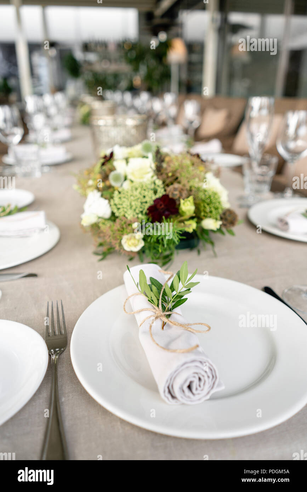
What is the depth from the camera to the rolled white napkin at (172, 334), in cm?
35.5
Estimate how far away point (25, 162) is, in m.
1.535
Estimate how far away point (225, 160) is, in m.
1.601
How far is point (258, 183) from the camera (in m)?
1.146
